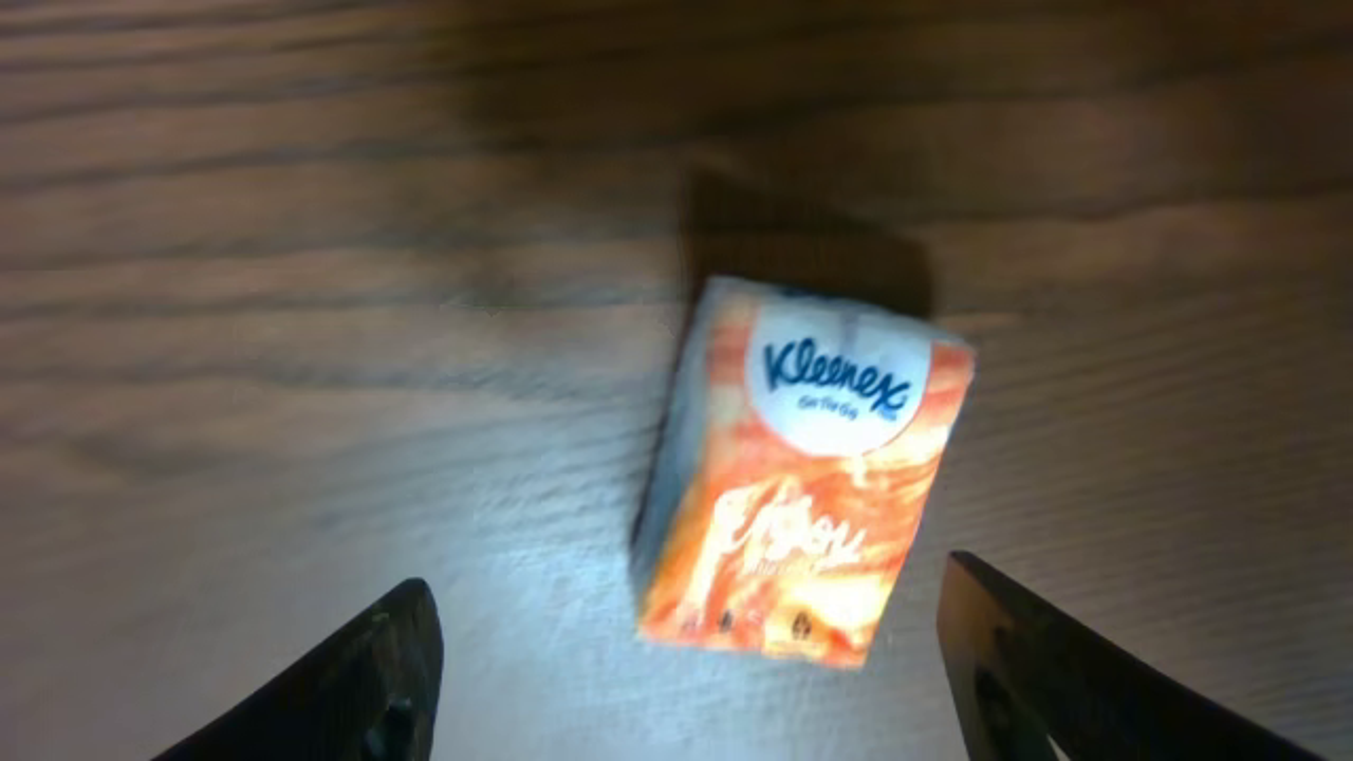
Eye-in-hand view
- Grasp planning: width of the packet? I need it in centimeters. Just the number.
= 5.3
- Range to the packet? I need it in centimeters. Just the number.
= 12.2
